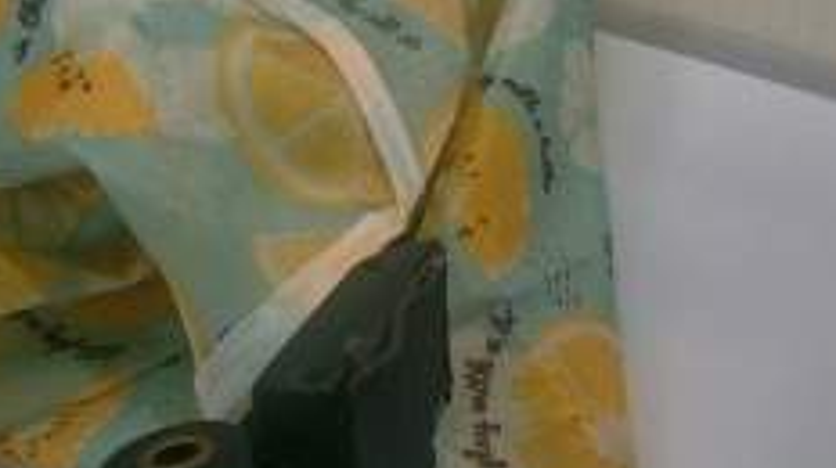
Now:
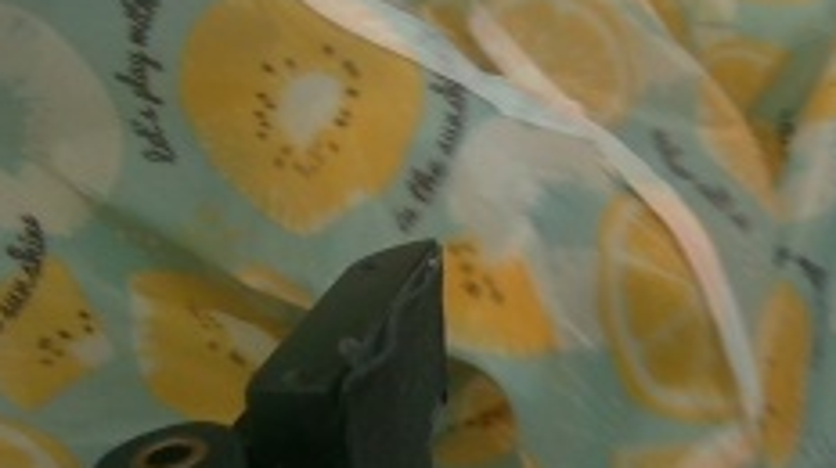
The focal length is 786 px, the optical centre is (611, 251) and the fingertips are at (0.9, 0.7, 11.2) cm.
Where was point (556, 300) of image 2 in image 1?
[163, 91]
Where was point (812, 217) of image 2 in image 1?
[518, 45]
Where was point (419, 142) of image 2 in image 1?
out of view
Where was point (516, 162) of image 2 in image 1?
out of view
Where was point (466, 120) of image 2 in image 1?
out of view
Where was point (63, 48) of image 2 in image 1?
out of view
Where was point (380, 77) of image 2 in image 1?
out of view
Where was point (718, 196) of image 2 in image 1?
[389, 23]
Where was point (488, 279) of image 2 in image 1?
[80, 73]
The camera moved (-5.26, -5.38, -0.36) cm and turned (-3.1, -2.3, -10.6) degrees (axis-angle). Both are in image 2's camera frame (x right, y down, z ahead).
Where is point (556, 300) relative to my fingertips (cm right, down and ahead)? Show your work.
Same point in image 1: (163, 91)
Lens distortion: small
Corrected for the turn = (163, 91) rotated by (3.1, 2.3, 10.6) degrees = (238, -27)
Shift in y = -27 − 300 = -327 px
Pixels from centre = -27 − 251 = -278 px
Depth = (focal length × move down − pixels from centre × move ahead) / shift = (786 × (-5.38) − (-278) × (-0.36)) / (-327) = (-4228.68 − 100.08) / (-327) = -4328.76 / (-327) = 13.2 cm
Right of the camera = (x − centre x) × depth / focal length = (556 − 611) × 13.2 / 786 = -0.9 cm
Down from the camera = (y − centre y) × depth / focal length = (300 − 251) × 13.2 / 786 = 0.8 cm
From the fingertips = (right, down, depth) − fingertips = (-0.9, 0.8, 13.2) − (0.9, 0.7, 11.2) = (-1.8, 0.1, 2.0) cm
Is that point where the fingertips would close? no
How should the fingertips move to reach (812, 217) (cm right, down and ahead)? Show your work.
Same point in image 1: (518, 45)
Lens distortion: small
Corrected for the turn = (518, 45) rotated by (3.1, 2.3, 10.6) degrees = (592, -11)
Shift in y = -11 − 217 = -228 px
Pixels from centre = -11 − 251 = -262 px
Depth = (focal length × move down − pixels from centre × move ahead) / shift = (786 × (-5.38) − (-262) × (-0.36)) / (-228) = (-4228.68 − 94.32) / (-228) = -4323 / (-228) = 19.0 cm
Right of the camera = (x − centre x) × depth / focal length = (812 − 611) × 19.0 / 786 = 4.9 cm
Down from the camera = (y − centre y) × depth / focal length = (217 − 251) × 19.0 / 786 = -0.8 cm
From the fingertips = (right, down, depth) − fingertips = (4.9, -0.8, 19.0) − (0.9, 0.7, 11.2) = (4.0, -1.5, 7.8) cm
Is that point where the fingertips would close? no
